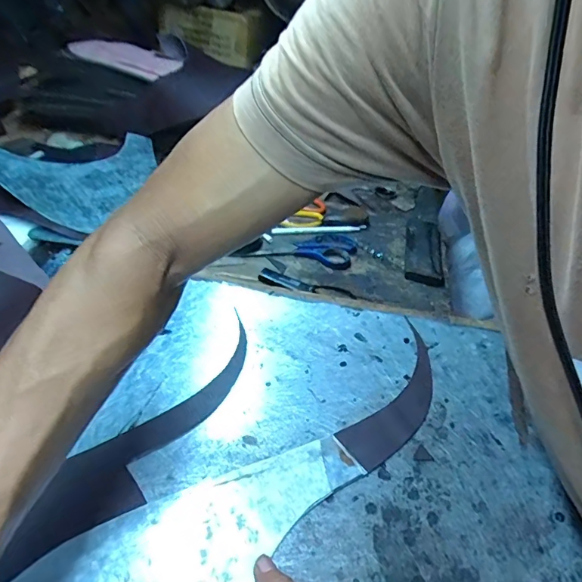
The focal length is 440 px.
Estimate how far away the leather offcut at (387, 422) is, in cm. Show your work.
Edges: (425, 344), (353, 460)
Actual span ≈ 14.3 cm
Span in the image = √((425 − 353)² + (460 − 344)²) = 137 px
Depth = focal length × actual span ÷ span in the image = 440 × 14.3 ÷ 137 = 45.9 cm
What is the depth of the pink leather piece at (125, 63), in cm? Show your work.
Edges: (71, 43), (174, 72)
Actual span ≈ 20.2 cm
Span in the image = √((174 − 71)² + (72 − 43)²) = 107 px
Depth = focal length × actual span ÷ span in the image = 440 × 20.2 ÷ 107 = 83.1 cm
